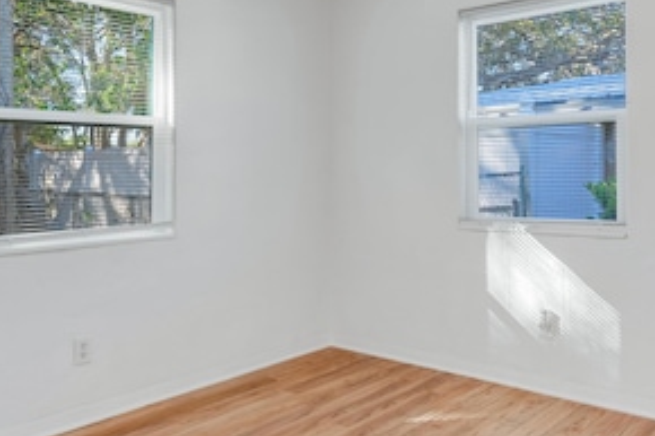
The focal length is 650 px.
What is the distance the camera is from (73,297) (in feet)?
10.4

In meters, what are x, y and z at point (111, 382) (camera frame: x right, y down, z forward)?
(-1.07, 0.82, 3.33)

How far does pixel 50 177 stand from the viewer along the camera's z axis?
3133 millimetres

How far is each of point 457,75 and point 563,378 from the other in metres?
1.79

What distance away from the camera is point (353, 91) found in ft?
14.1

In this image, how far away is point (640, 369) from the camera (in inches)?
125

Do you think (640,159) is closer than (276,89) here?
Yes

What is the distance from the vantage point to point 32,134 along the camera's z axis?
3058 mm

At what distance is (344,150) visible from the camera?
4383mm

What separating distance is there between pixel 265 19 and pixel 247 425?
237 cm

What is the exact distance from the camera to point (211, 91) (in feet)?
12.2

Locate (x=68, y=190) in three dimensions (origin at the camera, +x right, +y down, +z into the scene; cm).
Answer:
(-124, -14, 320)

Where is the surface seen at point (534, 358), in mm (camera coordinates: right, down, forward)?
(1134, 761, 3550)

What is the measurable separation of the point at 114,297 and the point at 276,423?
1028mm

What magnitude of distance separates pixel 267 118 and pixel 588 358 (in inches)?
90.1

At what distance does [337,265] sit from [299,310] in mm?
408

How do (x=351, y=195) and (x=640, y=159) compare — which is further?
(x=351, y=195)

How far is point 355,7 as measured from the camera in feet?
14.0

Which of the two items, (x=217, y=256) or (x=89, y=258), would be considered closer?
(x=89, y=258)

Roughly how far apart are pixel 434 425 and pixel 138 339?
5.12 feet

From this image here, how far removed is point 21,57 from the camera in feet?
9.89
